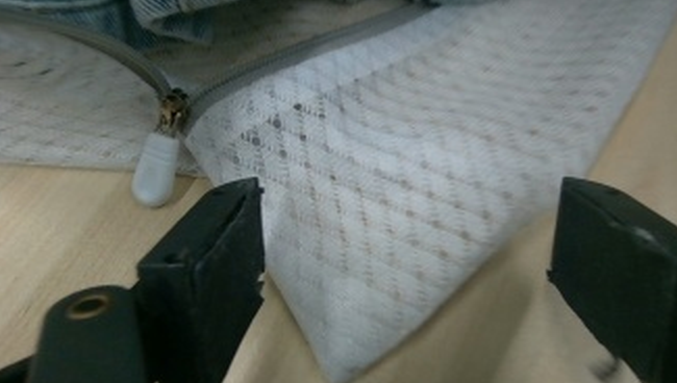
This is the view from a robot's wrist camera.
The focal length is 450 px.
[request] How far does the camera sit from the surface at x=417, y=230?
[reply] approximately 9.1 centimeters
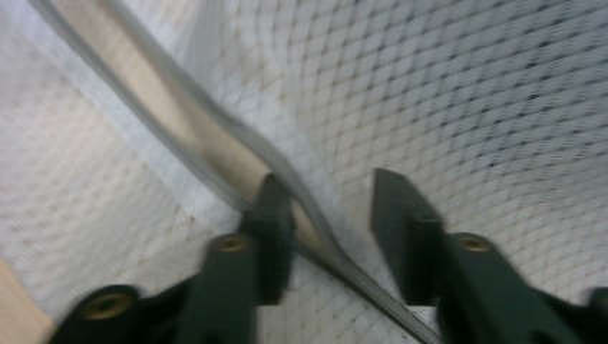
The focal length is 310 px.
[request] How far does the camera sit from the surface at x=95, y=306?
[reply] approximately 5.7 centimeters
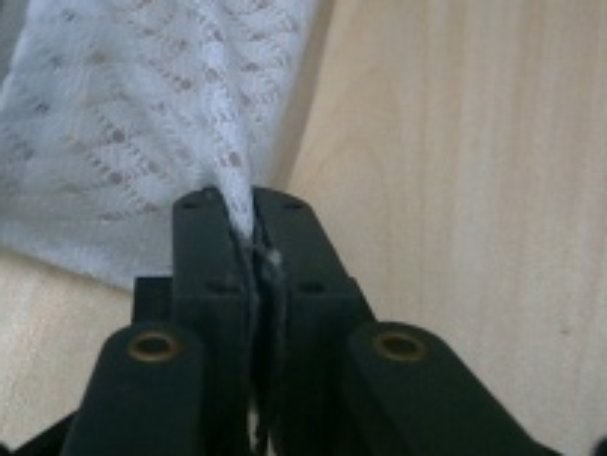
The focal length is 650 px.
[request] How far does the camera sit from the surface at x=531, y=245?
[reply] approximately 12.8 centimeters
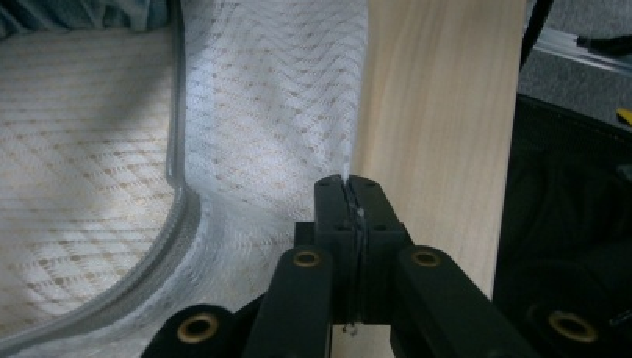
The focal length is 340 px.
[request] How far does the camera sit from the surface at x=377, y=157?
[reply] approximately 12.7 centimeters
